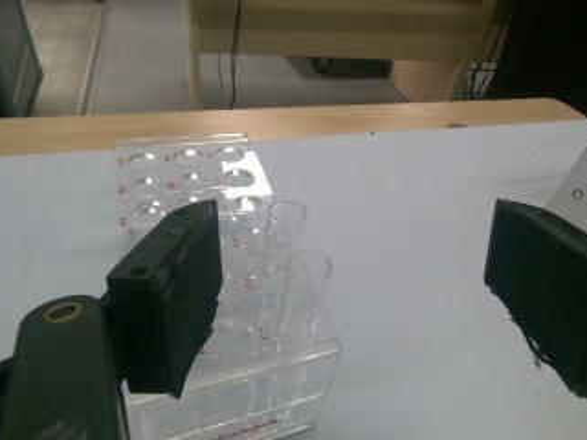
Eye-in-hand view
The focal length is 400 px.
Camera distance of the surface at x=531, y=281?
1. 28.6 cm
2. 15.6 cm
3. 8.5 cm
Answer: 3.
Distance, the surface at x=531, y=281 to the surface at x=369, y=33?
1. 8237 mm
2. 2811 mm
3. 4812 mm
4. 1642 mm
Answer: 4.
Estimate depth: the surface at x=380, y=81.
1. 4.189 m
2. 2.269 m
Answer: 2.
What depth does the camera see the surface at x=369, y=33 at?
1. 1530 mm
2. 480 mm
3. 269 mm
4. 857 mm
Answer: 1.
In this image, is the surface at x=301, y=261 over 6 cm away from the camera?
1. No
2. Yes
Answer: 2.
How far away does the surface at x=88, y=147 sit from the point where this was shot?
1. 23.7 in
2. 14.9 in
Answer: 2.
